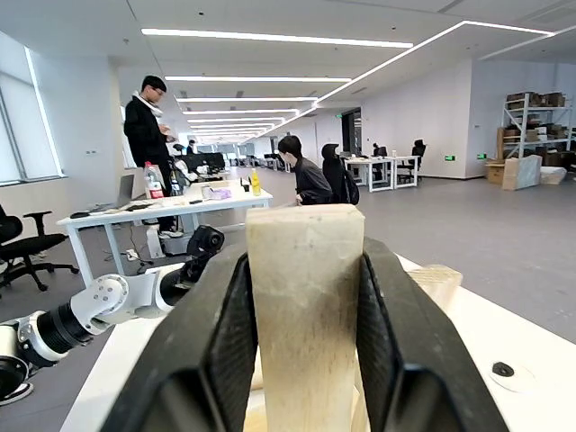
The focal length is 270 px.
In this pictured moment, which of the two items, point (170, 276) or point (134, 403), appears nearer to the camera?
point (134, 403)

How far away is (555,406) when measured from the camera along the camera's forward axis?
0.312 meters

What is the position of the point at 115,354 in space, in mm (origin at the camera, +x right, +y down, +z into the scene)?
(-326, 222, 486)

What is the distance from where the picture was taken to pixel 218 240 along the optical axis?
0.380 metres

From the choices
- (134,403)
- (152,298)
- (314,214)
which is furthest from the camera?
(152,298)

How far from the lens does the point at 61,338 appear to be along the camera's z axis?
1.125ft

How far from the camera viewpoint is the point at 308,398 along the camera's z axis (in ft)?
0.289

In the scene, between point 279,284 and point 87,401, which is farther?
point 87,401

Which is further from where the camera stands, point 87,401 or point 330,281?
point 87,401

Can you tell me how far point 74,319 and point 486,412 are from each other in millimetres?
448

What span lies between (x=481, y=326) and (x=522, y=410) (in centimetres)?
16.9

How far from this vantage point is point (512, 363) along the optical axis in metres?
0.386

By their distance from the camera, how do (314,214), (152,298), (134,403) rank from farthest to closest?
(152,298)
(314,214)
(134,403)

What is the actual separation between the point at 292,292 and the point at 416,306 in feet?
0.104

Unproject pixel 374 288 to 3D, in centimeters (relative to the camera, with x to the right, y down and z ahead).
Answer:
(1.8, 1.4, 6.4)

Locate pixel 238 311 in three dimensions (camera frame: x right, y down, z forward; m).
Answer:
(-0.015, 0.020, 0.066)

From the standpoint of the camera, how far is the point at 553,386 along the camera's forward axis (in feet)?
1.112

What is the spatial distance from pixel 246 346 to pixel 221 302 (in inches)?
0.66

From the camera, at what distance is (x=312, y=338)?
8.1 centimetres

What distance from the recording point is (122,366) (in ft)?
1.488

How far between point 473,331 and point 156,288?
49.7 cm

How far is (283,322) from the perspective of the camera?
0.078m

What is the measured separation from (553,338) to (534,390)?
131 mm
